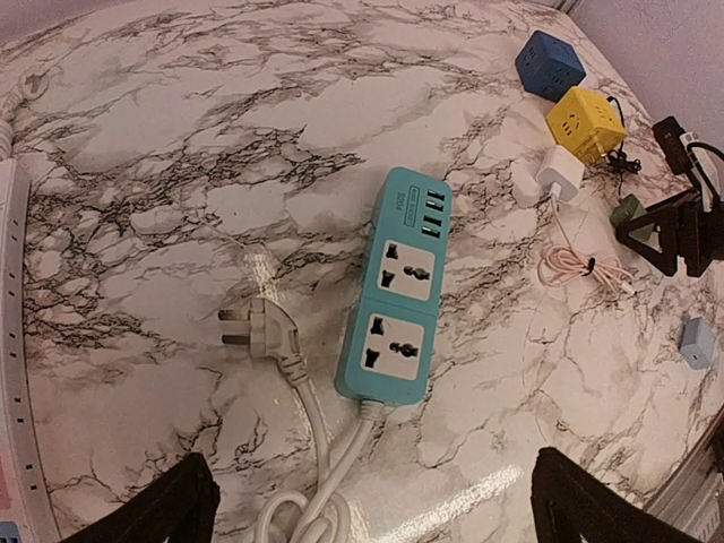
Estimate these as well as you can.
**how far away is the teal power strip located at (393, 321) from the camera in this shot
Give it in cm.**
Estimated at 22.2 centimetres.

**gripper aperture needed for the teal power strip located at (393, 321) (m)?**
About 0.049 metres.

